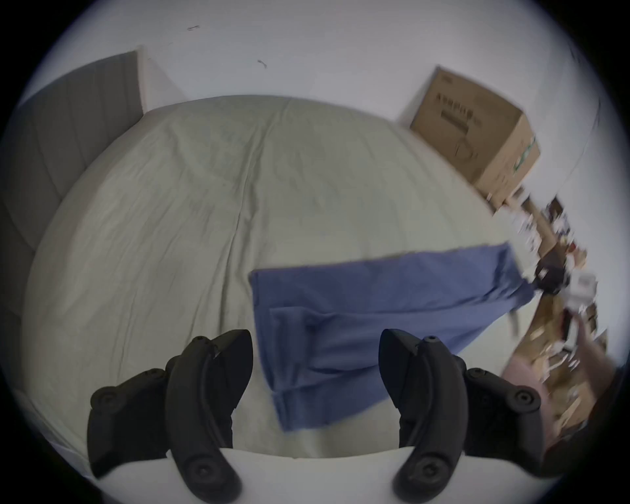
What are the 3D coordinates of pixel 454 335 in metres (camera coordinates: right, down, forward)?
(0.203, 0.120, 0.205)

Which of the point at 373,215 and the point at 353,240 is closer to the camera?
the point at 353,240

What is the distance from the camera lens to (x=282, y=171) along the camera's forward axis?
299 mm

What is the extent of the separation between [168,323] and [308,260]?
0.560 feet

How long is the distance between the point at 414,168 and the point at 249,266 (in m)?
0.536

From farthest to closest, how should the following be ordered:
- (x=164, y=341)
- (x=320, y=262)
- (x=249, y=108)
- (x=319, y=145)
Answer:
(x=249, y=108), (x=319, y=145), (x=320, y=262), (x=164, y=341)

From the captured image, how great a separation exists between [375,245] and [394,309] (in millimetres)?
94

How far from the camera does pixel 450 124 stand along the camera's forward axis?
65.8 centimetres

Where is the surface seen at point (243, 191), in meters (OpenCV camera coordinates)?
(-0.106, -0.091, 0.253)

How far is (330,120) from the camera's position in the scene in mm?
533

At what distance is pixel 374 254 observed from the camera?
24.7cm

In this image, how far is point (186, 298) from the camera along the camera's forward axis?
0.159m

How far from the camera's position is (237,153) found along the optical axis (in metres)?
0.305

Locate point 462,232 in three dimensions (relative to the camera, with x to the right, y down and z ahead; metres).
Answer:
(0.361, -0.049, 0.363)

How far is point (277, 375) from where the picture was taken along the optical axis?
0.142 metres

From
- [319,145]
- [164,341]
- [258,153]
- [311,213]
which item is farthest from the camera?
[319,145]

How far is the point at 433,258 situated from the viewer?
276 millimetres

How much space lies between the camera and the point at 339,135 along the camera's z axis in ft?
1.505

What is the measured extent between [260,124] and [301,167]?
0.771 feet

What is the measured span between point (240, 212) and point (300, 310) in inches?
5.86

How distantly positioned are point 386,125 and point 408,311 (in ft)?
2.919

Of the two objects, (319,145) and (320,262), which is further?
(319,145)
